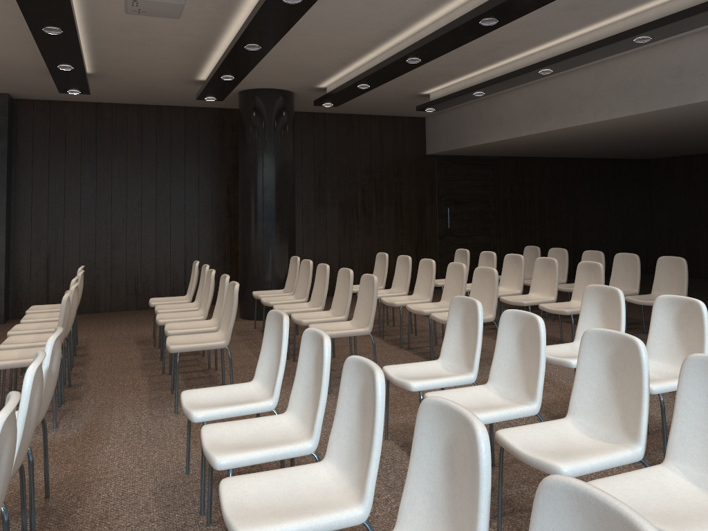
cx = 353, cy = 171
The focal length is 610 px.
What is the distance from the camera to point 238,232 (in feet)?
32.2

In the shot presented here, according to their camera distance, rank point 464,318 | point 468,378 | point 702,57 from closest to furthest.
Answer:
point 468,378 → point 464,318 → point 702,57

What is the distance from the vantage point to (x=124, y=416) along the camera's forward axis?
437cm

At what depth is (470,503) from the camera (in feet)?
5.24

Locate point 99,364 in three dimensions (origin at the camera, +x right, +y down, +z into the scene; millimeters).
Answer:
(-2491, 1878, 5924)

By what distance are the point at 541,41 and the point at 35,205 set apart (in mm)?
7244

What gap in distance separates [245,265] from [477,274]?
3.62m

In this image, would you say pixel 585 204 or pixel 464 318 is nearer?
pixel 464 318

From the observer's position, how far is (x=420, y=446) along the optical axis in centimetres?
184

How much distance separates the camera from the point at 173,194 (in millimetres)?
9479

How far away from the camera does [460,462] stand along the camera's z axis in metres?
1.69

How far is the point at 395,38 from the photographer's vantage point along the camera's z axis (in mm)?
6010

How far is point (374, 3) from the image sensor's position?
16.3 feet

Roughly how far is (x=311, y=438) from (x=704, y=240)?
1168cm

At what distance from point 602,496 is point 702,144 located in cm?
1041

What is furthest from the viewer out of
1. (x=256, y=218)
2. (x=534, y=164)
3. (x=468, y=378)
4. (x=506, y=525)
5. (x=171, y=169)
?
(x=534, y=164)

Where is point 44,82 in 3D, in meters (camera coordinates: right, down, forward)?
(-3.96, -1.14, 7.75)

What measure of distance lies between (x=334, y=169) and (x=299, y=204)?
88 cm

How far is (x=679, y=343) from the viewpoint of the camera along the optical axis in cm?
370

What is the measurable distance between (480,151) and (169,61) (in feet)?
19.1

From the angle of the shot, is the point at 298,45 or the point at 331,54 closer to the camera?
the point at 298,45

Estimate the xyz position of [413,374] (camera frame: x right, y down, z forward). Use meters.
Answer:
(0.36, 1.24, 3.70)
